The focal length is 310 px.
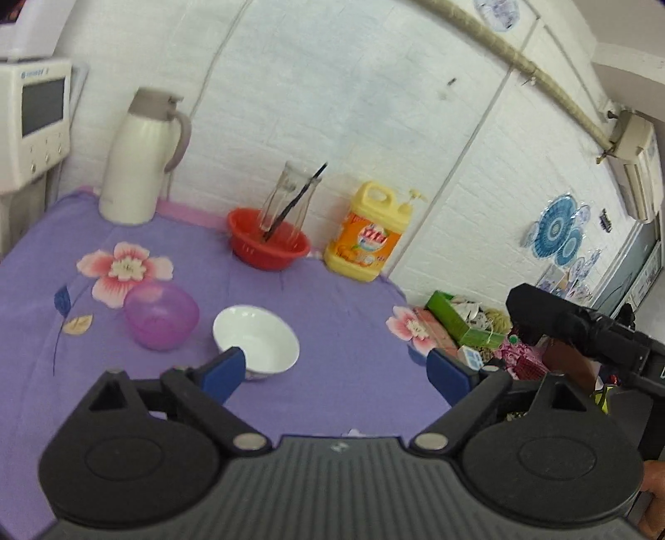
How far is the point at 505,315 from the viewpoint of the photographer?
1.026m

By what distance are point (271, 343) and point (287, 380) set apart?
55mm

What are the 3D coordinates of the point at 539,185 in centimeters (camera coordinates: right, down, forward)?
(72.0, -33.1, 93.4)

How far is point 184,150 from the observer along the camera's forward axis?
468mm

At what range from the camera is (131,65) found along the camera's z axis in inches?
16.19

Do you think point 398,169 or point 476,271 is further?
point 476,271

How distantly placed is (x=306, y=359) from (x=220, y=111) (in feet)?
1.718

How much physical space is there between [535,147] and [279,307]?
0.952 m

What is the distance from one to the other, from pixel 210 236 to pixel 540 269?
1345 mm

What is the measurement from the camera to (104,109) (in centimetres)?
44.1

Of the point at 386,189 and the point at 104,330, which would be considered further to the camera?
the point at 386,189

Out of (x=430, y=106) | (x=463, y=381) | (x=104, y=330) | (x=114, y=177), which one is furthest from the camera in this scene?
(x=430, y=106)

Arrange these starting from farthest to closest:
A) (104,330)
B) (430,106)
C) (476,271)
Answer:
(476,271) > (430,106) > (104,330)

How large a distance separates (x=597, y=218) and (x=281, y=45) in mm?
1620

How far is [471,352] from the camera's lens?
868 mm

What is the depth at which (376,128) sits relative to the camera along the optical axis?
2.222ft

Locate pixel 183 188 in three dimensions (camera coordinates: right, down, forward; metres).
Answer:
(-0.362, -0.198, 0.618)

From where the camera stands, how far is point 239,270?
56.3 centimetres

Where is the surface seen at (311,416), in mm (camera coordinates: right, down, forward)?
(-41, 181, 369)

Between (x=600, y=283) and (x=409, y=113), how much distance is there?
194.7 cm

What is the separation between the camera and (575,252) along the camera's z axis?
49.93 inches

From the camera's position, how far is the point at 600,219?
3.953 ft

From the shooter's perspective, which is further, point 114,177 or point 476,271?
point 476,271
